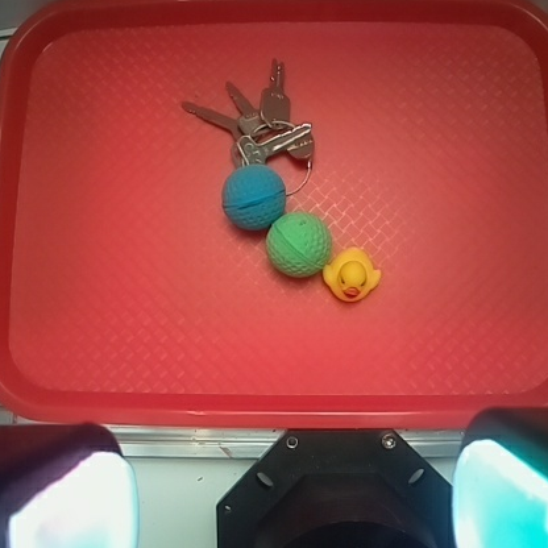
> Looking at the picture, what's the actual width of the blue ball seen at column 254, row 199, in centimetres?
approximately 3.7 centimetres
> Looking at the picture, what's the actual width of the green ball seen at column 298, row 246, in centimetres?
approximately 3.9 centimetres
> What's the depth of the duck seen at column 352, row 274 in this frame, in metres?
approximately 0.260 metres
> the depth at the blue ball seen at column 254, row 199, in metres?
approximately 0.257 metres
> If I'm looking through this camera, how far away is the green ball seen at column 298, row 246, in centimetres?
approximately 25.6 centimetres
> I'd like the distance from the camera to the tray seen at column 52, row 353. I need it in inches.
approximately 11.3 inches
